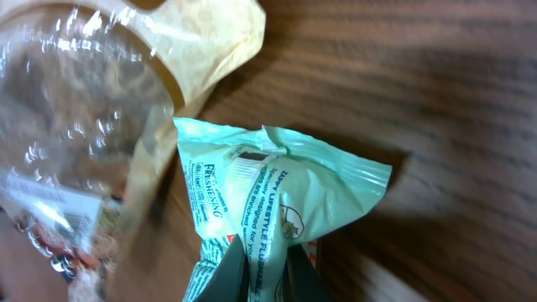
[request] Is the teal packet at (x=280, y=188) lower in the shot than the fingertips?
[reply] No.
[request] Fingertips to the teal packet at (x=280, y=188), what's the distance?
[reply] Something like 29 mm.
